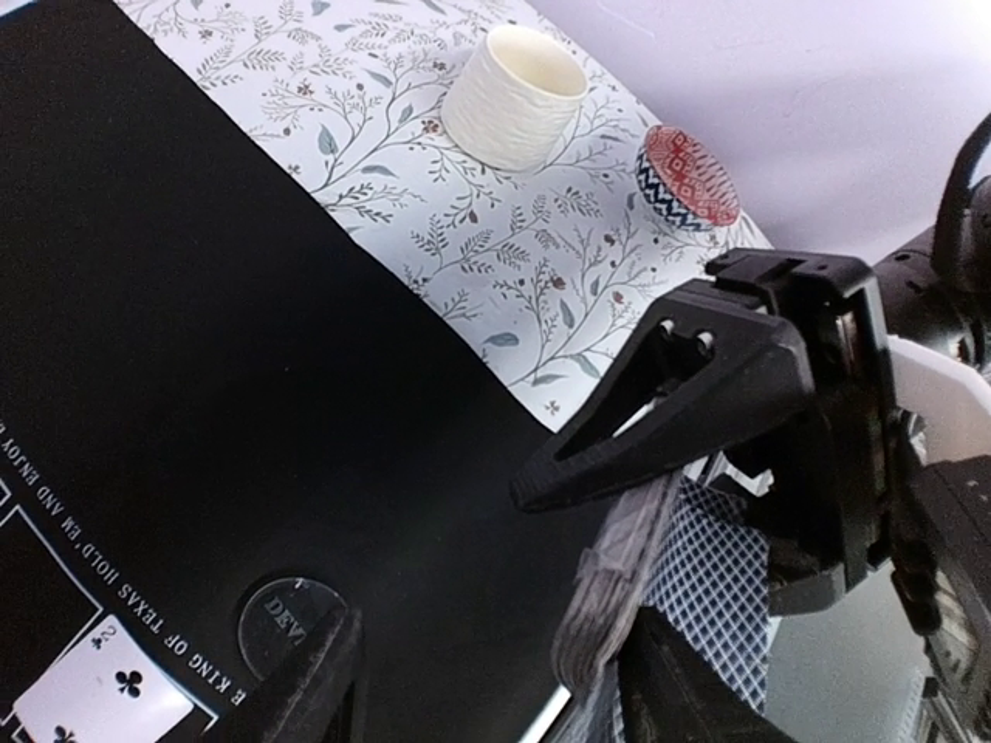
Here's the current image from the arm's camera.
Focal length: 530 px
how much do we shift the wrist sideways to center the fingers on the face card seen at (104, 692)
left: 7.3 inches

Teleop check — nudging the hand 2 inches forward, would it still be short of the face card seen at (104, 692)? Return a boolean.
false

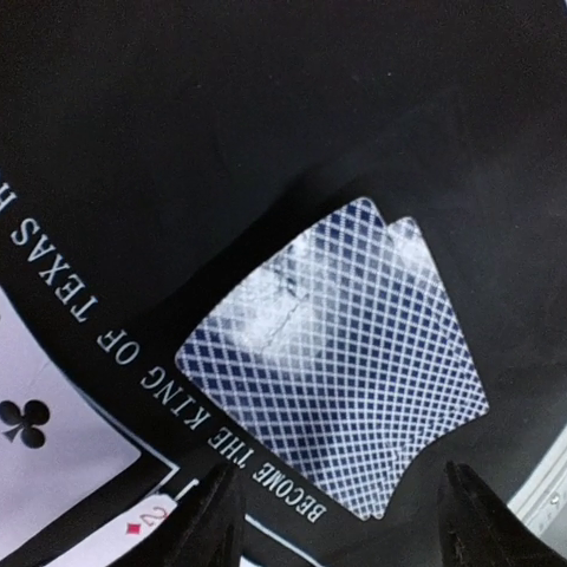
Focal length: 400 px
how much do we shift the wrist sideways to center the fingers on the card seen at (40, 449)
left: 3.1 inches

